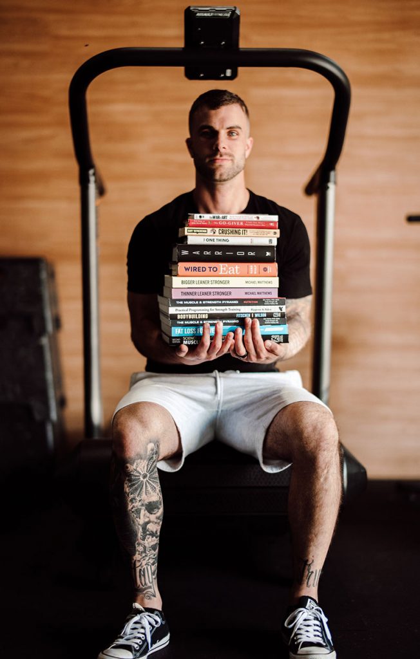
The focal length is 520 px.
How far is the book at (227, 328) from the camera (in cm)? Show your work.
Endpoints: (162, 329), (287, 329)
True span ~ 34.1 cm
Span in pixels = 287 - 162 = 125 px
Depth = focal length * true span / span in pixels = 520 * 34.1 / 125 = 141.9 cm
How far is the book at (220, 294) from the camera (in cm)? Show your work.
Endpoints: (162, 293), (278, 294)
True span ~ 31.9 cm
Span in pixels = sqrt((278 - 162)**2 + (294 - 293)**2) = 116 px
Depth = focal length * true span / span in pixels = 520 * 31.9 / 116 = 143.0 cm
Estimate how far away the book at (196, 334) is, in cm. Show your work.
Endpoints: (162, 336), (288, 332)
True span ~ 34.1 cm
Span in pixels = sqrt((288 - 162)**2 + (336 - 332)**2) = 126 px
Depth = focal length * true span / span in pixels = 520 * 34.1 / 126 = 140.7 cm
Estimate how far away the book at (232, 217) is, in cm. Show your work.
Endpoints: (187, 217), (278, 217)
True span ~ 25.1 cm
Span in pixels = 278 - 187 = 91 px
Depth = focal length * true span / span in pixels = 520 * 25.1 / 91 = 143.4 cm
